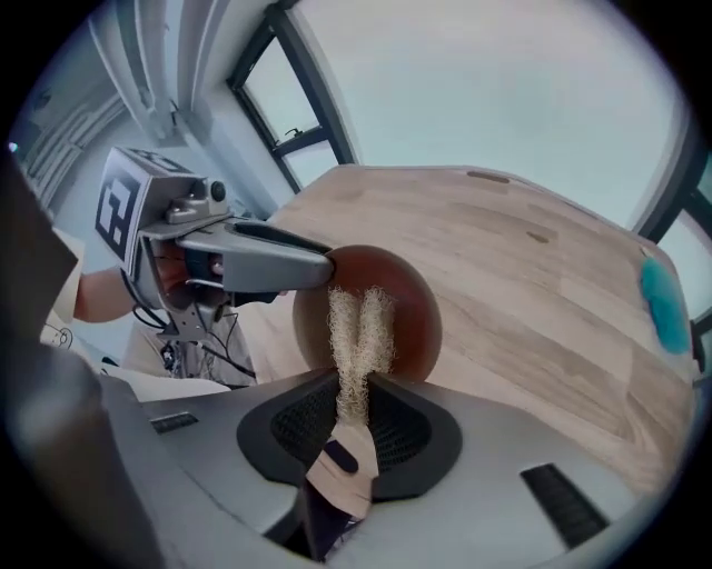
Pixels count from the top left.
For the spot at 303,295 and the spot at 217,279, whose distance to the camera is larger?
The spot at 303,295

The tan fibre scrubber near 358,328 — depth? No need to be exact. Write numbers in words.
One hundred eleven millimetres

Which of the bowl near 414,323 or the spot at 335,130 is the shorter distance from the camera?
The bowl near 414,323

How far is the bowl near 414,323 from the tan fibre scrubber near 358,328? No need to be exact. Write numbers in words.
Thirty-eight millimetres

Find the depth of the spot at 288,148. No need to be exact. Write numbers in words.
One thousand one hundred thirty millimetres

